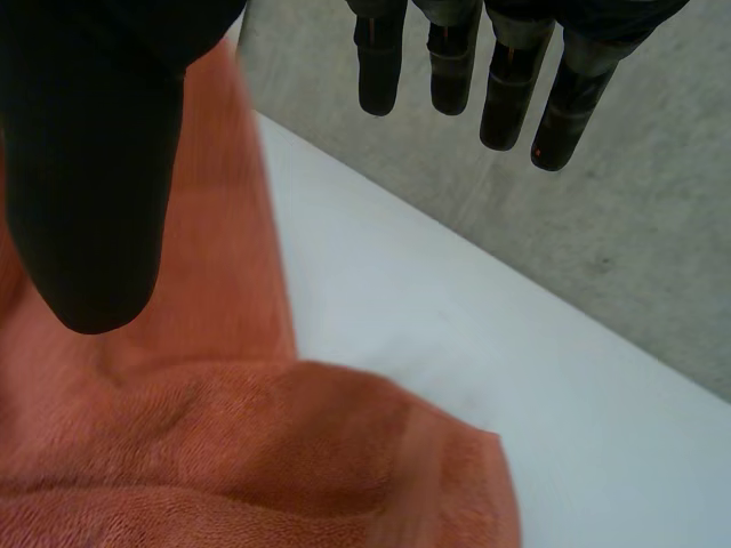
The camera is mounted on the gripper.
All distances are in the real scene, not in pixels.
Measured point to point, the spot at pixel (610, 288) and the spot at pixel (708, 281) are 107mm apart.
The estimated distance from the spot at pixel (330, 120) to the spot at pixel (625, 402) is 636mm.
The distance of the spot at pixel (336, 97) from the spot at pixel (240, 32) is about 280mm.
